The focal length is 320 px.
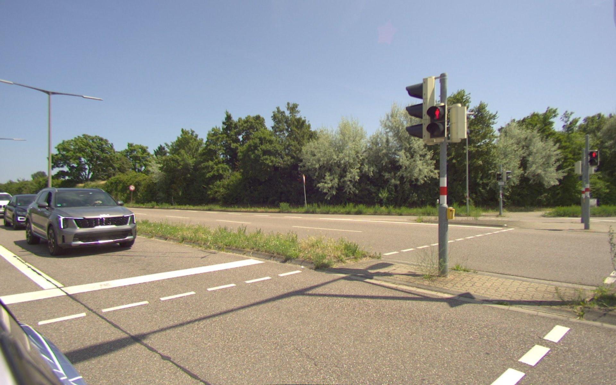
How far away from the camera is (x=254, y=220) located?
59.0 ft

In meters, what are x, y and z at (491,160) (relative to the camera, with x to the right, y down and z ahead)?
(15.32, -2.47, 26.06)

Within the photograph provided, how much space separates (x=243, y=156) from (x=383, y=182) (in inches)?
513

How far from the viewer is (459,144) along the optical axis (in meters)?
26.3

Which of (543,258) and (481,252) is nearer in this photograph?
(543,258)

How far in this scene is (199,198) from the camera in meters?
35.7

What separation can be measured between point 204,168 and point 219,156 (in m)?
2.10

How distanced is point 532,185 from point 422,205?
9935 millimetres

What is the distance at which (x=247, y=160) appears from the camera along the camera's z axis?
97.0 ft

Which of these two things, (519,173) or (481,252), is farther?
(519,173)

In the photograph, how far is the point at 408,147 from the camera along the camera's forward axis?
85.4ft

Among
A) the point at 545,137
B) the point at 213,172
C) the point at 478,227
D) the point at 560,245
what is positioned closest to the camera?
the point at 560,245

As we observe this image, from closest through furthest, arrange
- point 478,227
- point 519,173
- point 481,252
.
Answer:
point 481,252, point 478,227, point 519,173

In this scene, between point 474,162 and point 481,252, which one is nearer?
point 481,252

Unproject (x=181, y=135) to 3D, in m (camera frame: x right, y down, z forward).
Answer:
(-13.58, -6.04, 35.77)

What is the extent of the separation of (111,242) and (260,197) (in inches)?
912

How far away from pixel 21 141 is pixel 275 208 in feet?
130

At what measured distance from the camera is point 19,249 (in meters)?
8.83

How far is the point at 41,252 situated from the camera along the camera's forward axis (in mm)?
8398

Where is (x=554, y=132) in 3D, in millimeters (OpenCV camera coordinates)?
(21685, -4908, 27649)

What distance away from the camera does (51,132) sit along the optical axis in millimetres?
23466

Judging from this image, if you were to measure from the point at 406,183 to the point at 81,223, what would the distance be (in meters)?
22.7

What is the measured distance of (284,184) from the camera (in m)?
30.6
